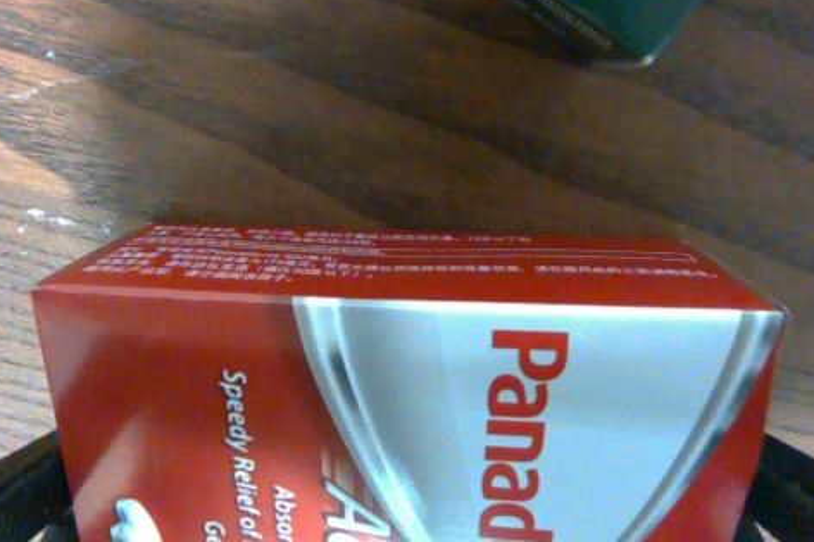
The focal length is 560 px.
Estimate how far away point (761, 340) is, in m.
0.061
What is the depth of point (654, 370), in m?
0.062
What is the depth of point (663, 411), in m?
0.063
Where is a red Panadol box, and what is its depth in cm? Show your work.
Pixel: (326, 385)
Opposite edges: (49, 383), (770, 383)
Apparent span = 770 - 49 = 721 px
True span ≈ 8.4 cm
Depth = focal length * true span / apparent span = 560 * 8.4 / 721 = 6.5 cm
